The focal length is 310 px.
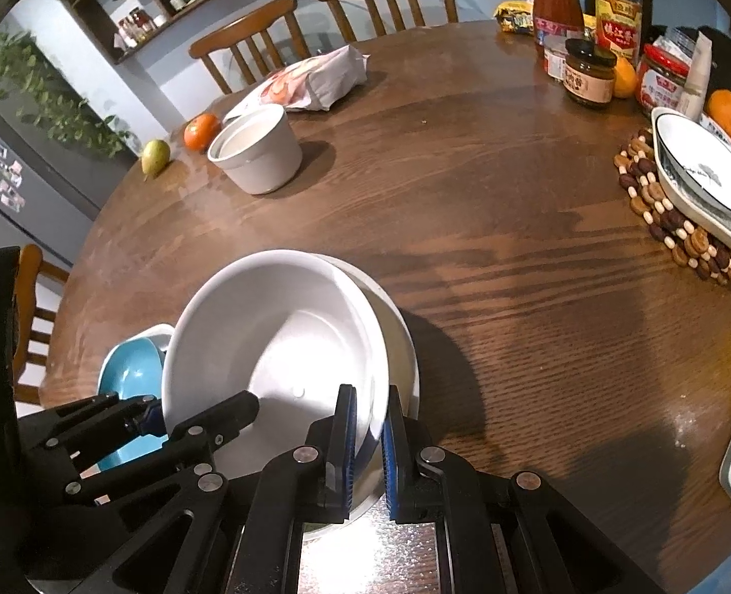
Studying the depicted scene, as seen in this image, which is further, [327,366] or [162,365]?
[162,365]

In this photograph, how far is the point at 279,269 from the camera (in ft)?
0.465

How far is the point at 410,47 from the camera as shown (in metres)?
0.383

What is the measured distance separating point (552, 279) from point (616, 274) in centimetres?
5.1

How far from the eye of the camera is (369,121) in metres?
0.298

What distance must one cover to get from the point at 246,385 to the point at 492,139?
0.901ft

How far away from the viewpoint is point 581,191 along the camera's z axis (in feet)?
0.626

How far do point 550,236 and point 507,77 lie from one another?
0.254 meters

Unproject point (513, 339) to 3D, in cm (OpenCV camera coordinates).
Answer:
(8.5, 2.4, 16.4)

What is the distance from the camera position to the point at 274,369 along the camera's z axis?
165mm

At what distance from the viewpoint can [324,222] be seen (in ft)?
0.804

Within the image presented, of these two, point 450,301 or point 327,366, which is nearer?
point 327,366

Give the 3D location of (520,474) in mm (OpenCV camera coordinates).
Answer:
(41, 46, 66)

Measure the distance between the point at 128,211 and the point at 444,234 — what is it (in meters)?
0.537

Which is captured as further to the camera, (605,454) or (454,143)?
(454,143)

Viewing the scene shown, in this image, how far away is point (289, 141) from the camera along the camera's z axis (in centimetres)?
25.6

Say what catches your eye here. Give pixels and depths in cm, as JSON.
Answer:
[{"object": "blue oval dish", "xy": [132, 367], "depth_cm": 22.5}, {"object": "larger pale bowl", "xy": [402, 342], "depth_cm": 12.7}, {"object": "white bowl", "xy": [279, 332], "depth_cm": 16.5}]

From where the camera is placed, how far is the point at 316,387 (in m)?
0.154
